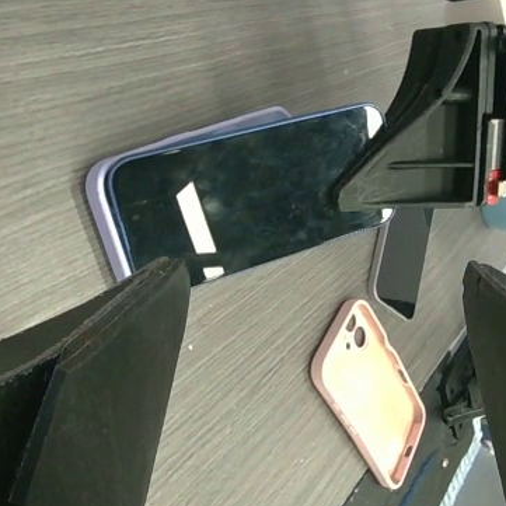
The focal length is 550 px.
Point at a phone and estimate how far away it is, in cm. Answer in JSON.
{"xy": [230, 203], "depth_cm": 28.0}
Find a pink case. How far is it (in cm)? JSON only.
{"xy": [358, 372], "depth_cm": 41.5}
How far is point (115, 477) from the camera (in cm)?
9.7
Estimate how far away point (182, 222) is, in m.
0.270
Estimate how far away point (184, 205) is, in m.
0.270
